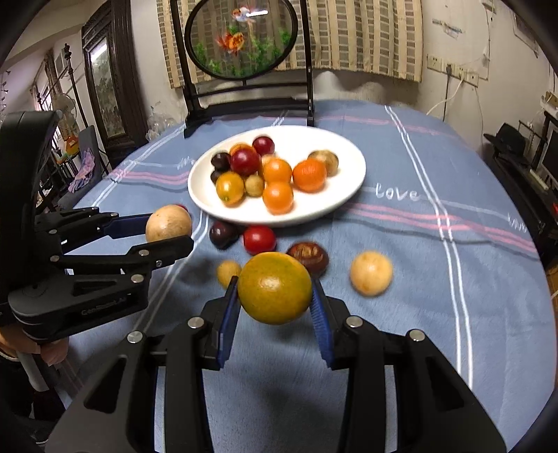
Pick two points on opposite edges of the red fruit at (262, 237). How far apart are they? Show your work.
Real size: about 3.2 cm
Edges: (243, 242), (274, 235)
Size in the image = sqrt((274 - 243)^2 + (242 - 235)^2) = 32 px
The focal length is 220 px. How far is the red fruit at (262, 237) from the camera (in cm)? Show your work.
Depth = focal length * real size / size in the image = 220 * 3.2 / 32 = 22.0 cm
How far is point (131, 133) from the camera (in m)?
1.215
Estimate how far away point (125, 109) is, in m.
1.081
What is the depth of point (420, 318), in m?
0.147
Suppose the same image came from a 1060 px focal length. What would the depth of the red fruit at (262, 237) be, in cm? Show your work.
Depth = focal length * real size / size in the image = 1060 * 3.2 / 32 = 106.0 cm
